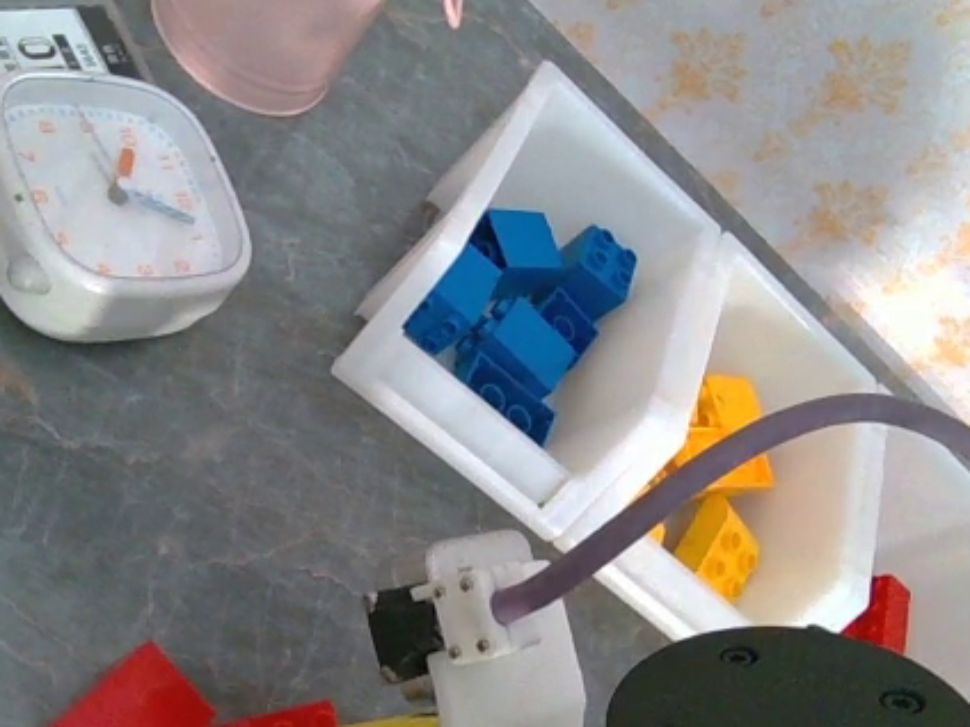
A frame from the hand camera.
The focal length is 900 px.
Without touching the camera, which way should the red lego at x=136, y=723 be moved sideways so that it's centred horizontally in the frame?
right
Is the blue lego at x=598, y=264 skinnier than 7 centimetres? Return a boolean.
True
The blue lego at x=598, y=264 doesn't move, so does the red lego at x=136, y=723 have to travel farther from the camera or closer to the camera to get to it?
farther
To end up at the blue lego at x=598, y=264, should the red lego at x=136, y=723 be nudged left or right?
right
